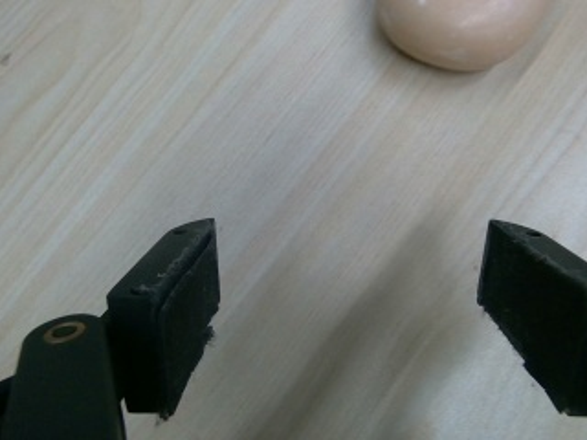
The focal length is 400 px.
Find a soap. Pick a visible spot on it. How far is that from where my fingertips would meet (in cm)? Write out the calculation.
Where the fingertips would meet: pixel (351, 242), depth ≈ 11.2 cm
Soap: pixel (459, 33), depth ≈ 11.8 cm
Forward = object depth - fingertip depth = 11.8 - 11.2 = 0.6 cm
Right of the fingertips ≈ 3.3 cm
Down from the fingertips ≈ -6.2 cm
Total distance = sqrt(forward^2 + right^2 + down^2) = sqrt(0.6^2 + 3.3^2 + (-6.2)^2) = 7.0 cm
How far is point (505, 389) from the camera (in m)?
0.120
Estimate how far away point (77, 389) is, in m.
0.052
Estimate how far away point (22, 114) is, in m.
0.143
